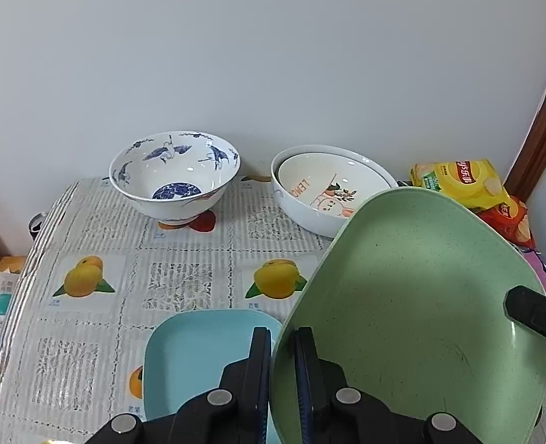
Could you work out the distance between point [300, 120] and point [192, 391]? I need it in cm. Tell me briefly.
Close to 42.7 centimetres.
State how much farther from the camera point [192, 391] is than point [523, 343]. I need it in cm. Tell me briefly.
Close to 12.2 centimetres.
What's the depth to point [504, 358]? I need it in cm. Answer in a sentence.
That's 12.4 centimetres.
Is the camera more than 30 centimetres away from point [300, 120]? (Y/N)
Y
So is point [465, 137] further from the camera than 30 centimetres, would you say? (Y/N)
Y
